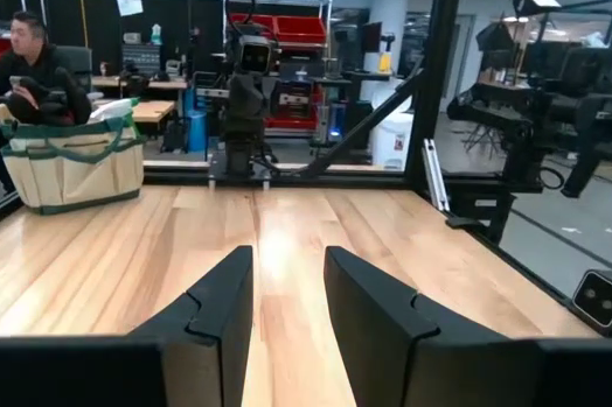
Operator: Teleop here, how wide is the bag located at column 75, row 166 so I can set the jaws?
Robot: around 134 millimetres
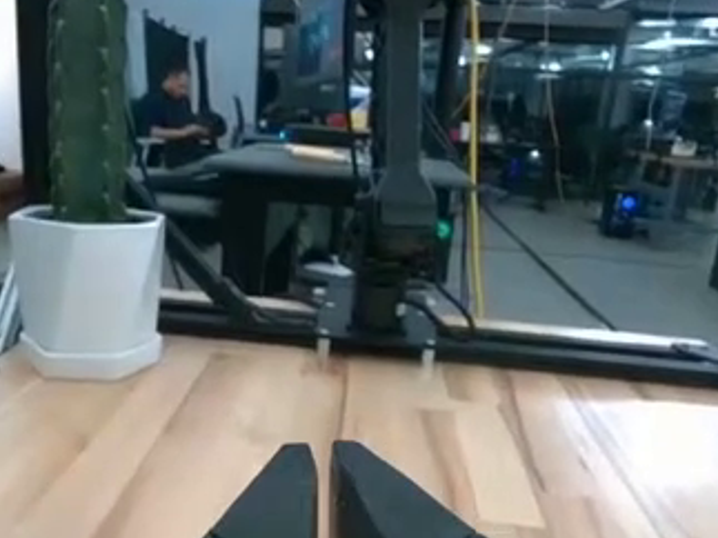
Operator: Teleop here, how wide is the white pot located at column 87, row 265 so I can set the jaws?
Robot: around 124 millimetres
